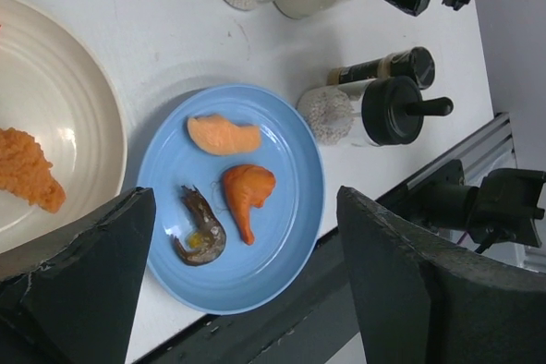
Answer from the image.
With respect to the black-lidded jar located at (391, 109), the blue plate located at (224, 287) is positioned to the left in the frame.
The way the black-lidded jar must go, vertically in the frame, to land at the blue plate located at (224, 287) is down.
